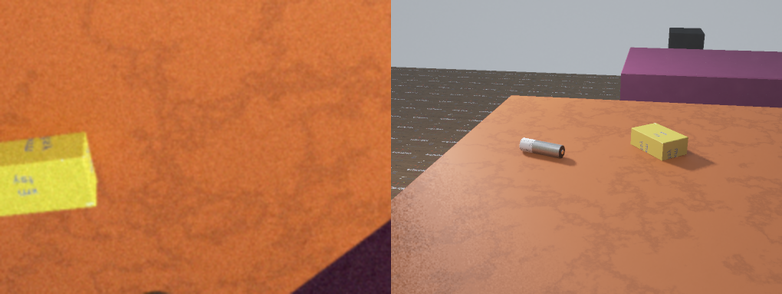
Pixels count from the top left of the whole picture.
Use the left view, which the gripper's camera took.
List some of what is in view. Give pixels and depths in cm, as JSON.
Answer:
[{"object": "box", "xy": [38, 175], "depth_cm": 43.7}]

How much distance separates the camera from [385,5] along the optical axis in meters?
0.412

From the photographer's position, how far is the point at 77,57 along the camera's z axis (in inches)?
16.12

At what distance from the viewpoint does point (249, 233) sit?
0.543m

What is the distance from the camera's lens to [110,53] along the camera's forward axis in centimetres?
41.1

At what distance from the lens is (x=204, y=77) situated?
0.432m

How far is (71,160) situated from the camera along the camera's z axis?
1.413 feet
